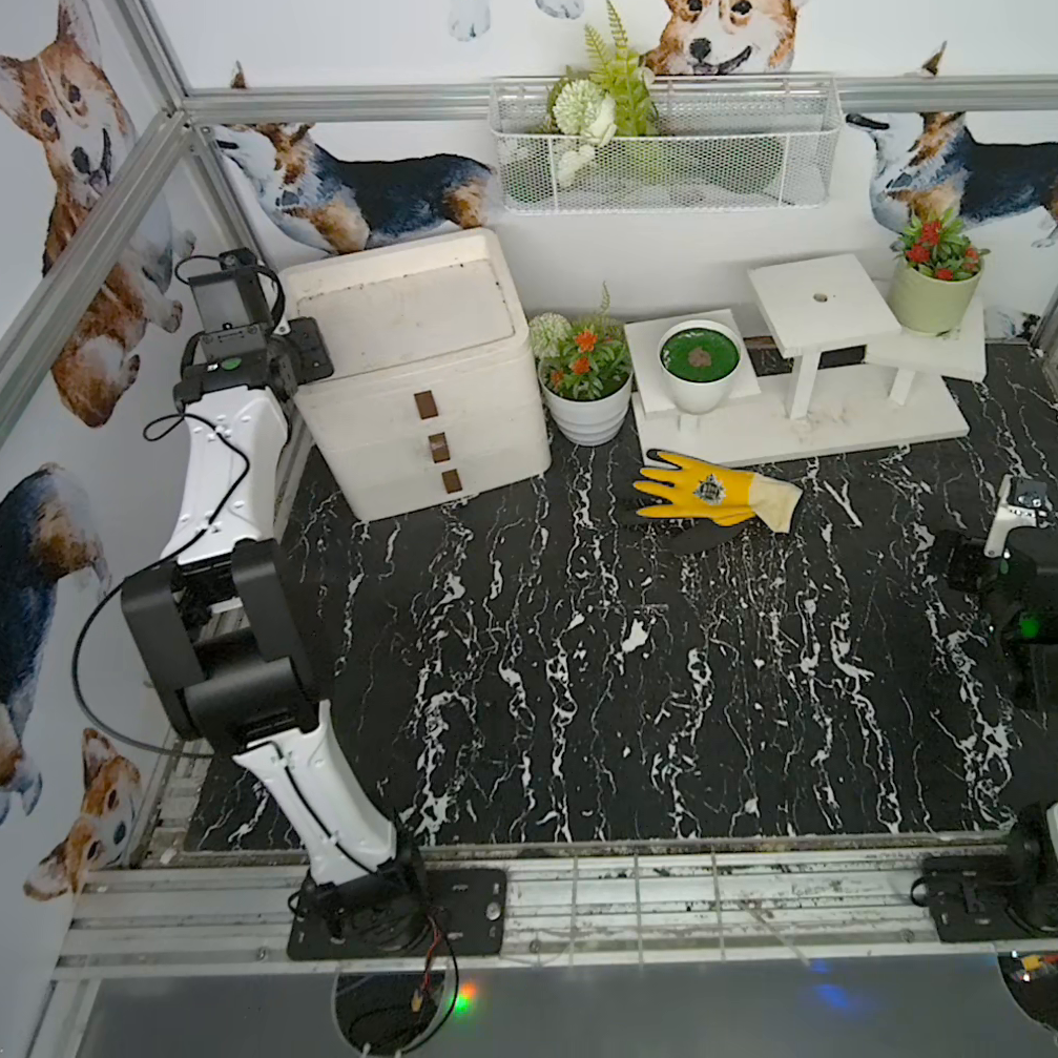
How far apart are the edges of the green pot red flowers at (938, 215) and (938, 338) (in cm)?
17.5
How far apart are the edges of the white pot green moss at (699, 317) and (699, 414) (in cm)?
11.6
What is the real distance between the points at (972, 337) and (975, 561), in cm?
32.2
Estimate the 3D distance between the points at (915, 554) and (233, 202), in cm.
100.0
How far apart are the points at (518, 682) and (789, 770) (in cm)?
31.5
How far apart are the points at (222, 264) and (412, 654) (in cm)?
47.9
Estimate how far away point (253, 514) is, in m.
0.527
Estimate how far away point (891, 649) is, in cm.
92.6
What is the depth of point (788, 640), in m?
0.934
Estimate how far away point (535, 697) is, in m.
0.891
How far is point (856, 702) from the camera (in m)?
0.886
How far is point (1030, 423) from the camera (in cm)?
115.1
